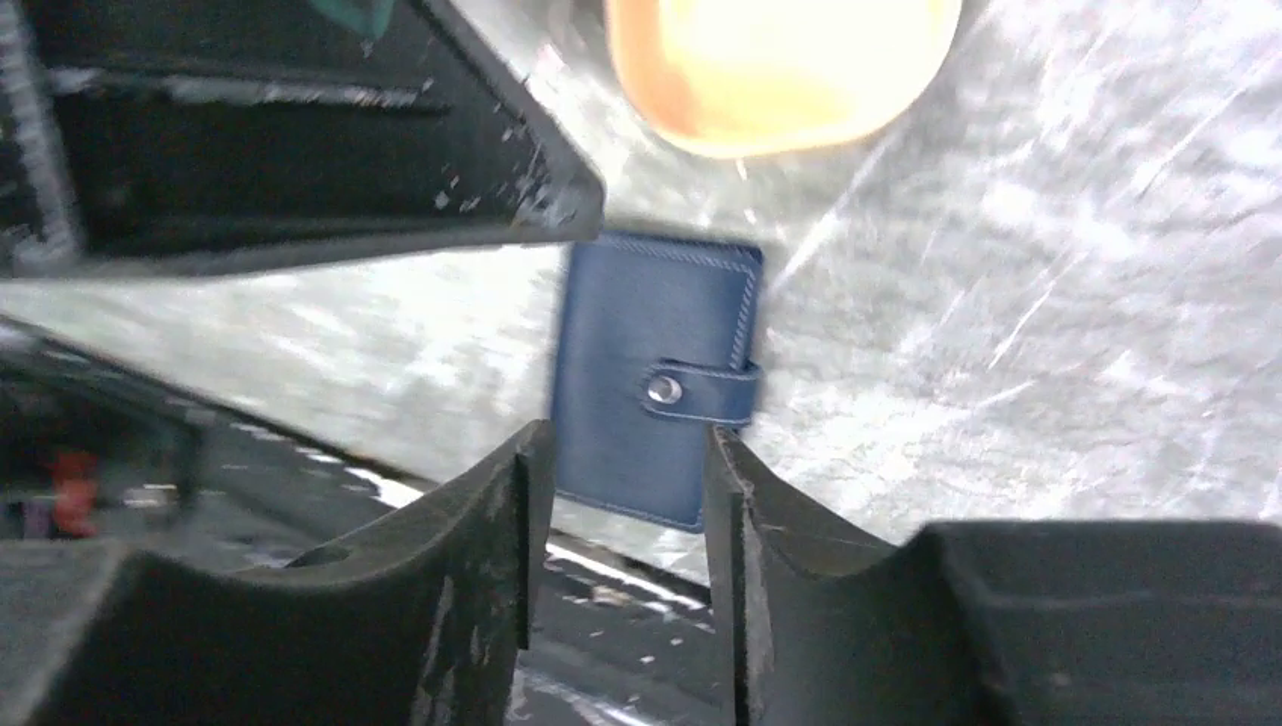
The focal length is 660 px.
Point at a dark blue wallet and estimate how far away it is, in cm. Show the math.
Position in the image: (656, 371)
Opposite edges: (643, 517), (670, 239)
Span in pixels = √((670 - 643)² + (517 - 239)²) = 279 px
Physical span ≈ 11.2 cm
Distance from the camera = focal length · physical span / span in pixels = 660 · 11.2 / 279 = 26.5 cm
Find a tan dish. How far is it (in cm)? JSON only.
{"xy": [755, 76], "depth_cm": 23.4}
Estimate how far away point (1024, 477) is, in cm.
23.5
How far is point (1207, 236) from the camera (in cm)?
21.2
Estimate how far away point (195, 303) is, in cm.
31.3
